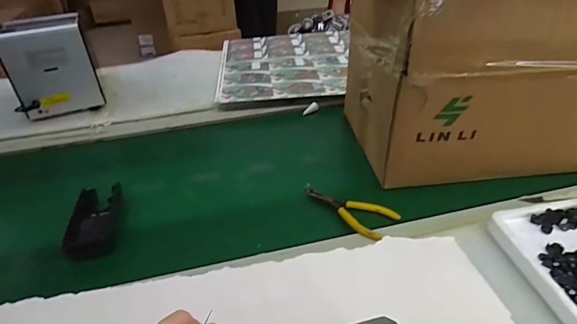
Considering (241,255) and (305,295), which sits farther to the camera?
(241,255)

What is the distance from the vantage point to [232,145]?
581mm

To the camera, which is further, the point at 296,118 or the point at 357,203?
the point at 296,118

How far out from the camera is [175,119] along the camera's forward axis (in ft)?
2.064

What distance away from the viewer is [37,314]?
0.335m

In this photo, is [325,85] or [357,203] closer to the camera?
[357,203]

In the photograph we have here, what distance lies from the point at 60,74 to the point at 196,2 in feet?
4.860

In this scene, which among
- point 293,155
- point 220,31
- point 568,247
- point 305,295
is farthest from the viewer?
point 220,31

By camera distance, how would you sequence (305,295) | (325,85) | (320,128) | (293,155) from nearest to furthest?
1. (305,295)
2. (293,155)
3. (320,128)
4. (325,85)

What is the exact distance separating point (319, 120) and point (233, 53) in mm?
336

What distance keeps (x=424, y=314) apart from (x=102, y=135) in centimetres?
54.1

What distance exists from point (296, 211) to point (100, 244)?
0.225 metres

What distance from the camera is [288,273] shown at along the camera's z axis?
35.1 centimetres

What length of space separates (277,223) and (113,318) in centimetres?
19.2

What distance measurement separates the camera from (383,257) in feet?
1.202

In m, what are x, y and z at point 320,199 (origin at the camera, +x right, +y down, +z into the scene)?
(0.040, 0.047, 0.465)

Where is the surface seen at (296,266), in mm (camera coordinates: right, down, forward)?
(8, 100, 359)

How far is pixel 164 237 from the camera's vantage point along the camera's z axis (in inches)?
16.84

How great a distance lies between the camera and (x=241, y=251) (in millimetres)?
405

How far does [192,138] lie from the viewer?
1.960 feet

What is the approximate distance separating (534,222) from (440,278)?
130 mm

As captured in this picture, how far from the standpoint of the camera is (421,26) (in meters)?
0.357

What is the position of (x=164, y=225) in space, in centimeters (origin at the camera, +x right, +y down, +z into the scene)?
(-14.6, 7.5, 44.3)
